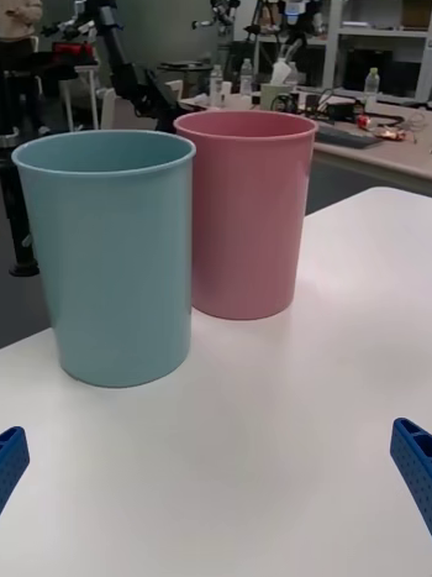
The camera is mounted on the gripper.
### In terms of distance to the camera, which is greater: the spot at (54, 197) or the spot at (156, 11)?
spot at (156, 11)

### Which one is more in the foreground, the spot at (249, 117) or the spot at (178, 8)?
spot at (249, 117)

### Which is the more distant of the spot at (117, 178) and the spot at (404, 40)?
spot at (404, 40)

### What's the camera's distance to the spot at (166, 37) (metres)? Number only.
7.40

